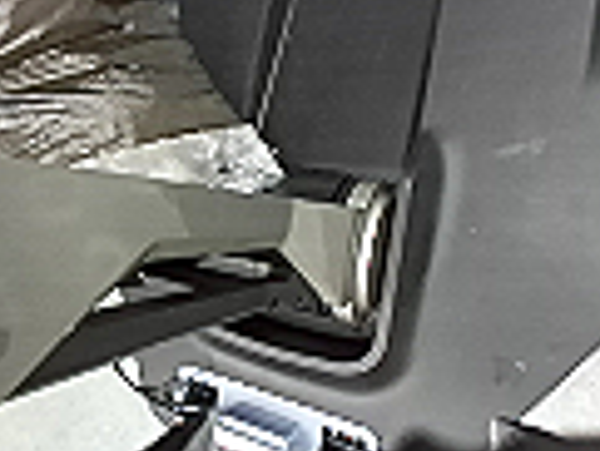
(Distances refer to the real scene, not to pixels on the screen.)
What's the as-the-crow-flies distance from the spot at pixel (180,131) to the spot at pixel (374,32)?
8.9in
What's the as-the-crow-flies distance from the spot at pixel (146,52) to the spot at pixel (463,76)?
10.4in
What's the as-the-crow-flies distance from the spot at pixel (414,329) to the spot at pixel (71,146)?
11.9in
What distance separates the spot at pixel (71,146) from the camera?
10.6in
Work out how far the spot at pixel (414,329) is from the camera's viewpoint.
15.4in
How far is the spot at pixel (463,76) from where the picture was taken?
15.5in
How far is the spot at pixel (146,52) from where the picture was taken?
12.1in
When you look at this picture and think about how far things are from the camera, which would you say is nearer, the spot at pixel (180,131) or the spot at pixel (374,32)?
the spot at pixel (180,131)
